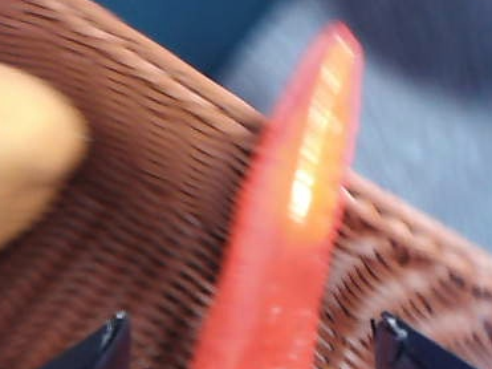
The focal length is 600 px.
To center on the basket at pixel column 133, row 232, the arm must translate left.
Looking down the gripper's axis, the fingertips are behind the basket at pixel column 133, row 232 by 0.121 m.
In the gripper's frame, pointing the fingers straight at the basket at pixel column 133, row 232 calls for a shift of 0.051 m left and 0.025 m down.
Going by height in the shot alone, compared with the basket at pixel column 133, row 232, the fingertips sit lower.
